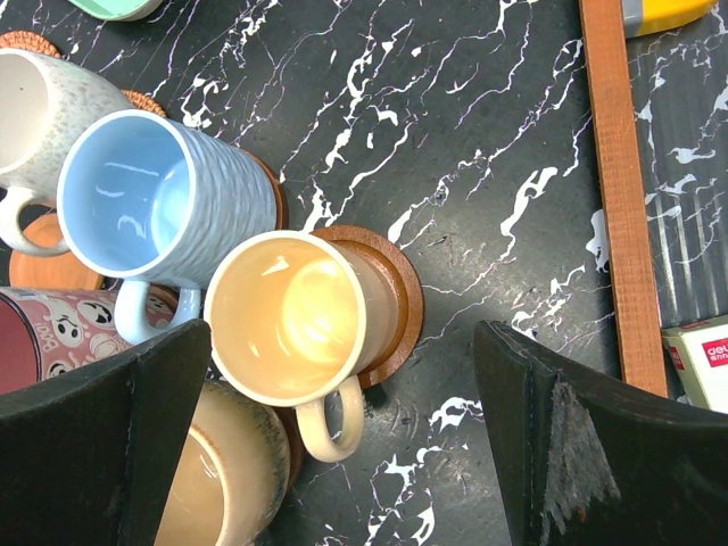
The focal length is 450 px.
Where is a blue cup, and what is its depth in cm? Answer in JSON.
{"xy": [157, 198], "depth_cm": 31.9}
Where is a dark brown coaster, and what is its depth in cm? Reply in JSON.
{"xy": [362, 241], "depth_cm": 29.3}
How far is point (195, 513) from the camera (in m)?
0.27
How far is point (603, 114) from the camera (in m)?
0.25
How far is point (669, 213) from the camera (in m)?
0.26
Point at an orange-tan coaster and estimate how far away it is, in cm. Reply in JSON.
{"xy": [31, 272], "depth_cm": 36.0}
